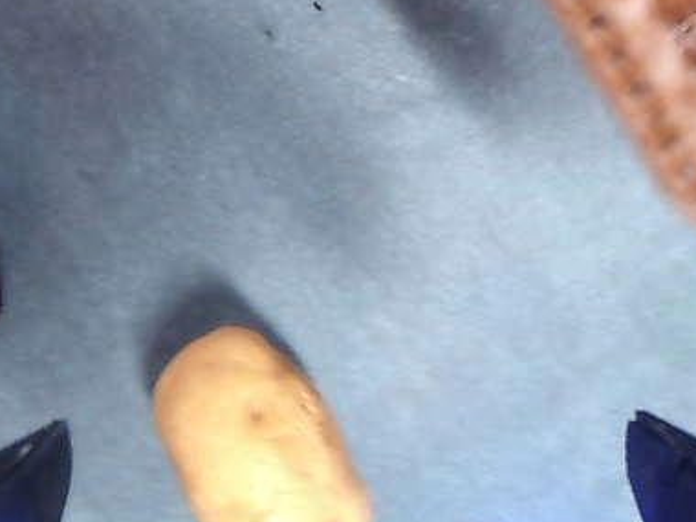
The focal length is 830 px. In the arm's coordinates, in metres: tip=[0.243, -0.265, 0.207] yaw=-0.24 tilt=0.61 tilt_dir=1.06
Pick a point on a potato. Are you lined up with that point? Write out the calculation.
Potato: pixel (262, 456)
Going straight down, the gripper lands at: (271, 456)
Offset right in the image ≈ -0.003 m
Offset up in the image ≈ -0.001 m
Image right, in the arm's axes = (cos(yaw), sin(yaw)) = (cos(-0.24), sin(-0.24)) = (0.971, -0.238)
Image up, in the arm's axes = (-sin(yaw), cos(yaw)) = (0.238, 0.971)
Move = offset right × image right + offset up × image up = -0.003 × (0.971, -0.238) + (-0.001) × (0.238, 0.971) = (-0.003, 0.000) m
New position = tip + move = (0.243, -0.265) + (-0.003, 0.000) = (0.240, -0.265) m
Length of the move = √((-0.003)² + 0.000²) = 0.003 m
Lined up (within 0.02 m)? 0.003 < 0.02, so yes
